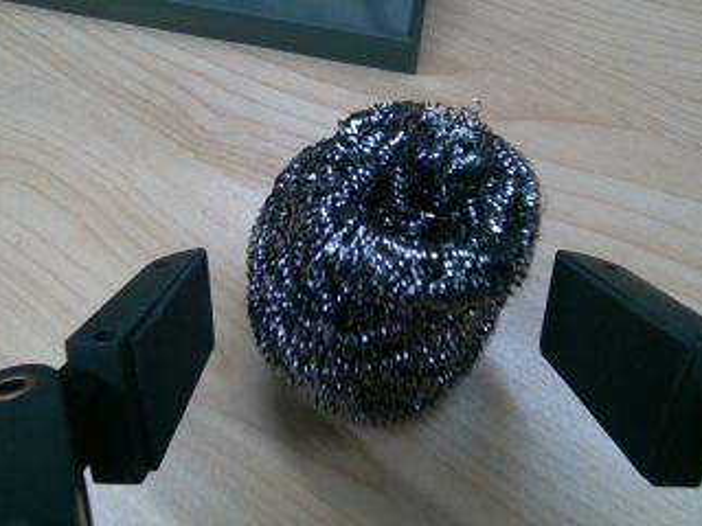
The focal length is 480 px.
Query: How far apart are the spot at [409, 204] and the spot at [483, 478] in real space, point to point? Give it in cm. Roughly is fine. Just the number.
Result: 7
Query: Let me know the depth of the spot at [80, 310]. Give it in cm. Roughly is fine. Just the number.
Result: 13
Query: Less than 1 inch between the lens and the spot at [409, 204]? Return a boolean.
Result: False
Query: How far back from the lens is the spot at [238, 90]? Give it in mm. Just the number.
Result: 167
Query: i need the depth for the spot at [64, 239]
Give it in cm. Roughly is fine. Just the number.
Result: 14
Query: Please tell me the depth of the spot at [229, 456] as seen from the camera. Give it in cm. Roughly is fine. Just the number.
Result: 11
